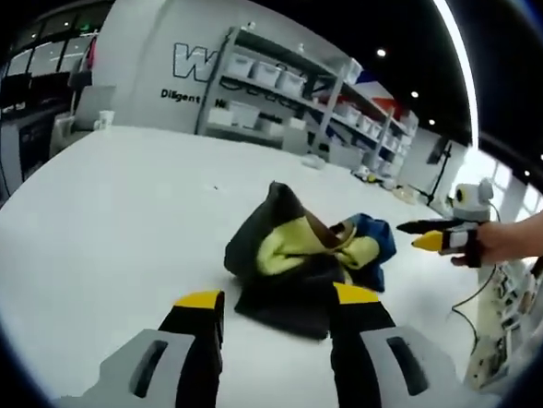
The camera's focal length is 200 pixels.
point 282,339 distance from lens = 16.3 cm
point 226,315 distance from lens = 17.2 cm
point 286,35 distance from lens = 205.9 cm
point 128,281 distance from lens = 15.6 cm
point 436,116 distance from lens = 358.4 cm
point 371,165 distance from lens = 339.4 cm
